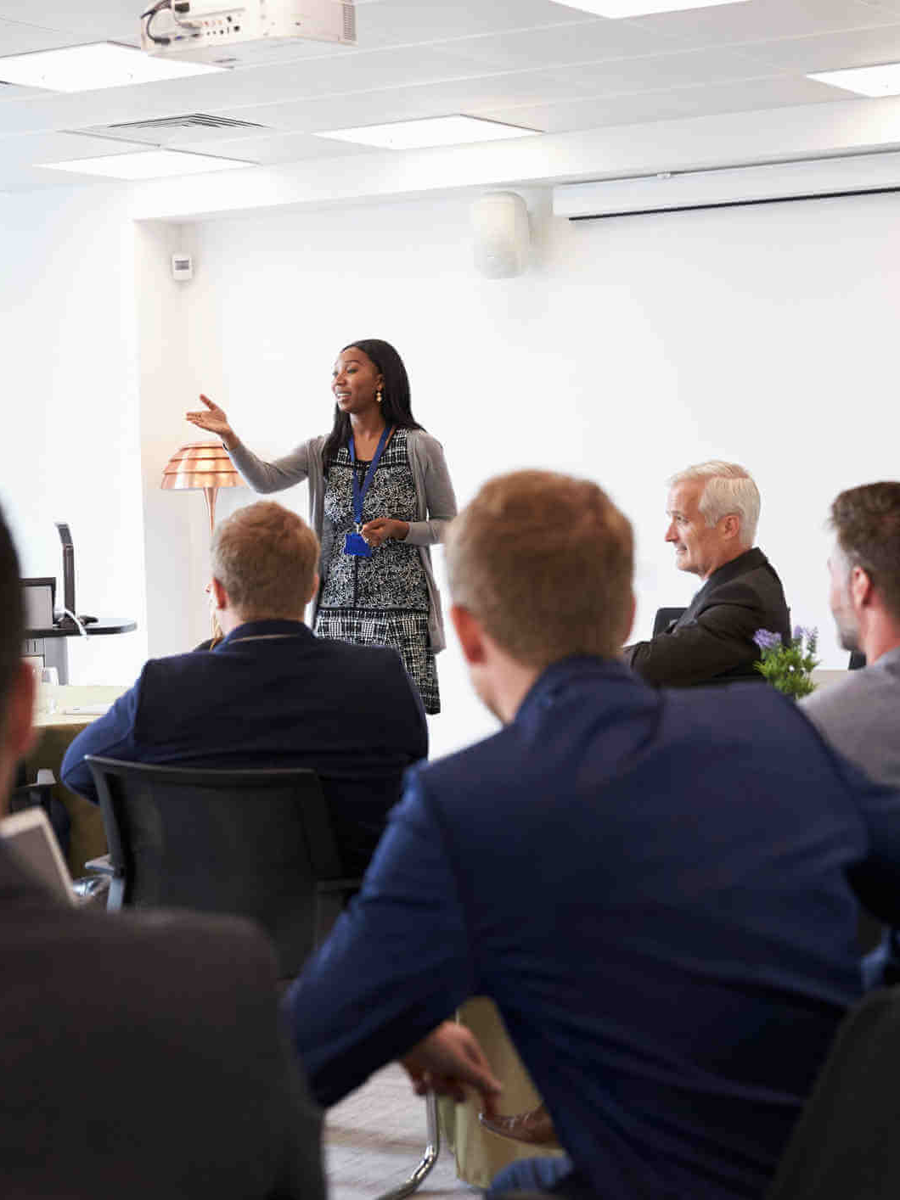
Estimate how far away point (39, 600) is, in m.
6.887
